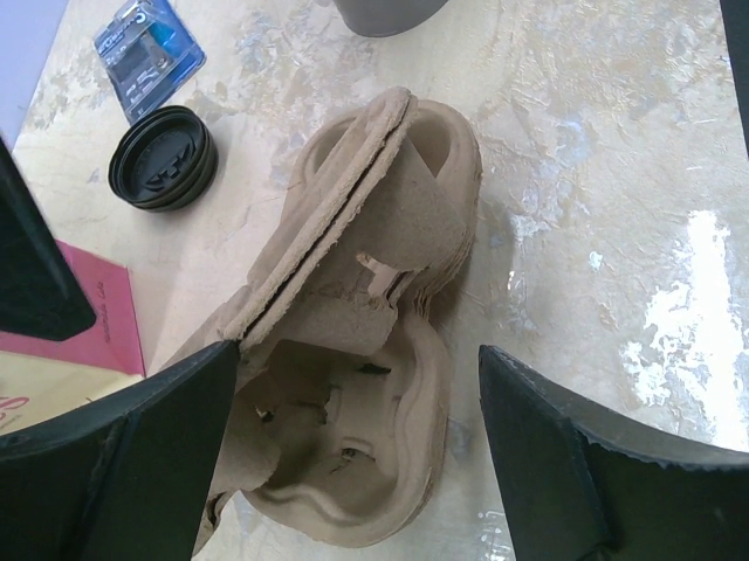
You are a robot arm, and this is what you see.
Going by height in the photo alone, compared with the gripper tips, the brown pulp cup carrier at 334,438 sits lower.
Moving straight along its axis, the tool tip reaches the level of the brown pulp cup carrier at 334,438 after 2cm.
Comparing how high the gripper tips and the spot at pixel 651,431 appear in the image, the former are higher.
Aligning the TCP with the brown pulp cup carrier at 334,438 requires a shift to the left.
